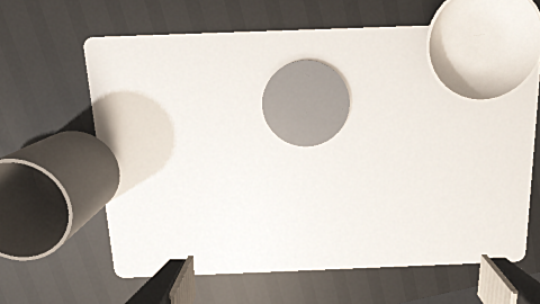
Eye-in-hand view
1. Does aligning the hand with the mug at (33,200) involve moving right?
No.
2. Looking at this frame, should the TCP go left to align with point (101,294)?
Yes.
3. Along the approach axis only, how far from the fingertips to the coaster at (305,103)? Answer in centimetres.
29.7 centimetres.
